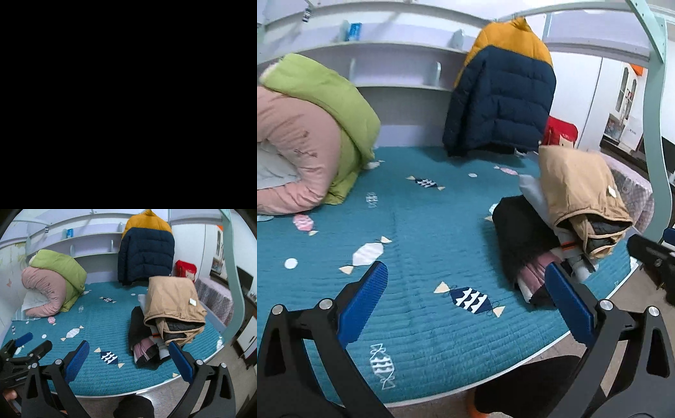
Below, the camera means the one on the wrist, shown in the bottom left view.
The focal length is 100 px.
Say whether the folded tan jacket at pixel (172,299) sits closer to the lens than the teal bed cover at pixel (99,318) does. Return a boolean.
Answer:
True
Distance of the red bag at pixel (185,269) from the lens in millimetres? Just the number.
Answer:
1168
Give me the direct distance from the teal bed cover at pixel (99,318) to the spot at (143,381). (Unit: millimetres) Just the number.
Answer:
478
Estimate the distance from the camera to the spot at (143,381). (Unit: millimetres) Just the number.
Answer:
345
Between the spot at (119,377) and the spot at (148,235), how much farther out is the latter in millimetres? Just the number.
Answer:
325
In this picture, how far from the camera is the spot at (57,329) in millimetres? Just the number.
Answer:
545
Let me check the distance from the spot at (117,306) to the red bag at pixel (185,269). (Unit: millimetres) Just the number.
Answer:
1164
